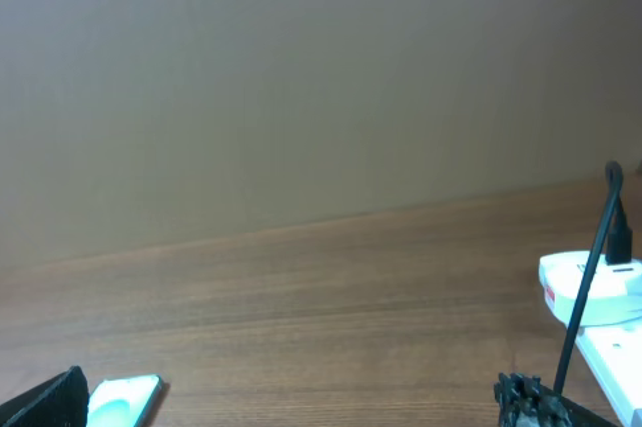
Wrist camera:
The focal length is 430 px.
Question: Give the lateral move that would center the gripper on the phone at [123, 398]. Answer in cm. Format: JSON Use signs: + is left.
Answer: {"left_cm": 15.3}

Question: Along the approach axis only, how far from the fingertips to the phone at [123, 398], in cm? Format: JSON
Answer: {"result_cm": 21.3}

